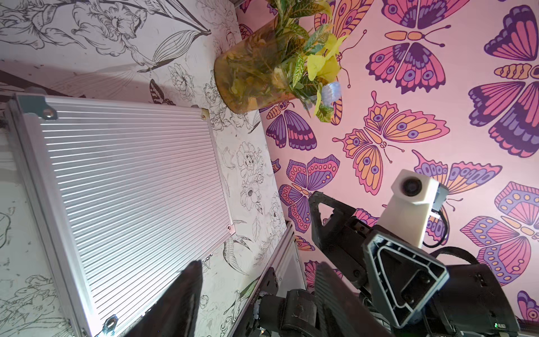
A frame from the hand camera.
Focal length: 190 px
Fingertips to the silver ribbed poker set case at (118, 166), what's the distance?
a. 0.773 m
b. 0.379 m
c. 0.091 m
d. 0.186 m

d. 0.186 m

Fingertips to the vase at (251, 81), what's the distance?
a. 0.225 m
b. 0.379 m

b. 0.379 m

